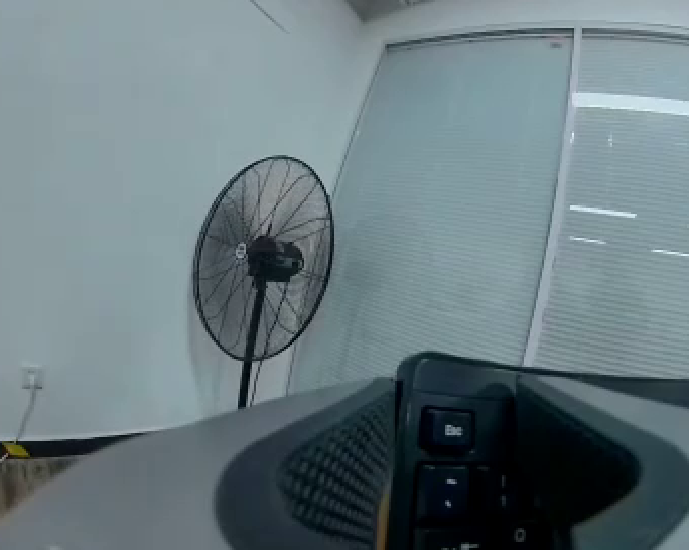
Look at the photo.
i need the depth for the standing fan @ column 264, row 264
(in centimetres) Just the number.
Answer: 119.6
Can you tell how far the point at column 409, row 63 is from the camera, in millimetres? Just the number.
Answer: 1356
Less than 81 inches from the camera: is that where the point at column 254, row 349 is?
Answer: Yes.
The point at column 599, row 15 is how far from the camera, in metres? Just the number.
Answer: 0.712
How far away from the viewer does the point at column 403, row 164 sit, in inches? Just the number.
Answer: 51.1
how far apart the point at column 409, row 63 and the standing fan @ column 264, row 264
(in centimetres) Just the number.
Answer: 123.0
